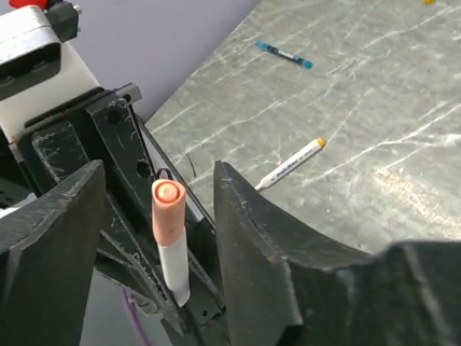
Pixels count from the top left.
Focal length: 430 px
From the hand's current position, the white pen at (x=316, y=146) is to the right.
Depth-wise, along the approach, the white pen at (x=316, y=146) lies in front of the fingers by 234 mm.
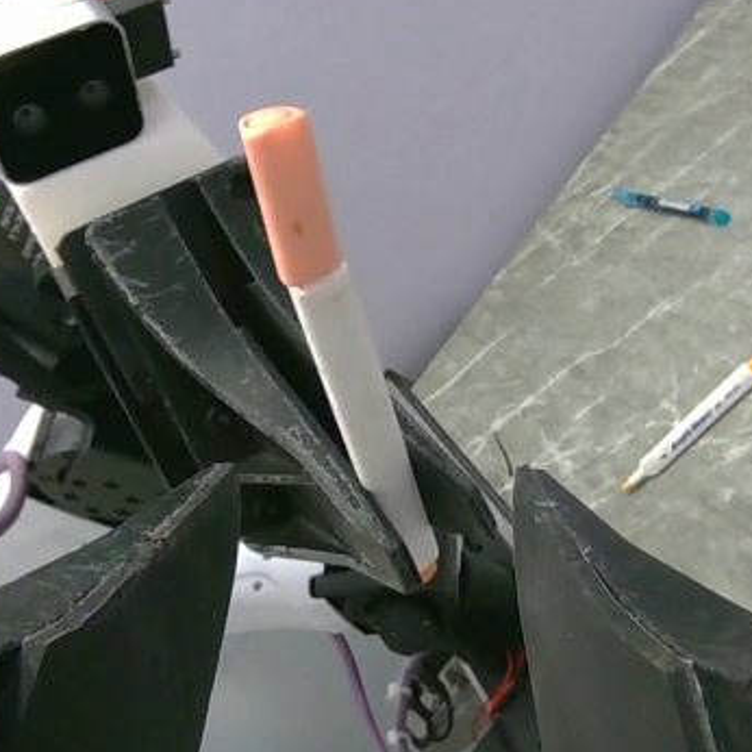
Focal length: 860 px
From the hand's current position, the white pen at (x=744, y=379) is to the right.
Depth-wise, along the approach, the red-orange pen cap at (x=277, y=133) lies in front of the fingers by 44 mm.
